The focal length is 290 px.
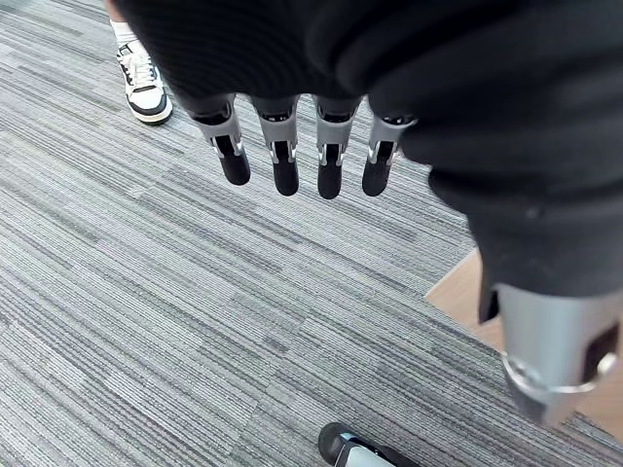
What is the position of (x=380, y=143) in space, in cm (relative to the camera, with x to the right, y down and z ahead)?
(2.5, -4.1, 12.5)

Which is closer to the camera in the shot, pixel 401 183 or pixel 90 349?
pixel 90 349

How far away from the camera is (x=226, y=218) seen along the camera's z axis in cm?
65.6

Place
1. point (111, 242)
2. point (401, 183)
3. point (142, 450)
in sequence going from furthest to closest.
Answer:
point (401, 183) > point (111, 242) > point (142, 450)

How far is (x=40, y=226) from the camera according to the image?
0.626 m

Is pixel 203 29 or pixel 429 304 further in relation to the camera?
pixel 429 304

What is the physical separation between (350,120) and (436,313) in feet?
1.715

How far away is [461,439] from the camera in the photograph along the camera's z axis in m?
0.473

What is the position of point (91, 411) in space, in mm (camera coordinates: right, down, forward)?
(-367, 273, 472)

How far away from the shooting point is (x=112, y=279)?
0.577 metres

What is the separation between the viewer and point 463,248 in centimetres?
64.2

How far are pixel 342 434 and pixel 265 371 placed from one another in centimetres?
15.7

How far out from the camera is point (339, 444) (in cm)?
43.4

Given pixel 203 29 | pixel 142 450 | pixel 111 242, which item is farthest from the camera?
pixel 111 242

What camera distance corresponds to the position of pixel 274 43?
5.5 cm

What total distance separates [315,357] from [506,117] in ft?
1.746

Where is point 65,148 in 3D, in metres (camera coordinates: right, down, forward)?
(-0.630, -0.229, 0.732)

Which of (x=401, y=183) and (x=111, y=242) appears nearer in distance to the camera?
(x=111, y=242)

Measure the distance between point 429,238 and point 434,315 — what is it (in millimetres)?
171

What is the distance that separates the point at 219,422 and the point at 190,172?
53.6 cm

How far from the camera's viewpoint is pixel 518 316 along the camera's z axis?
59 millimetres

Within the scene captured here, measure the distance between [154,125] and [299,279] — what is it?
1.902ft

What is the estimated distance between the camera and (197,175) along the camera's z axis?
711 millimetres
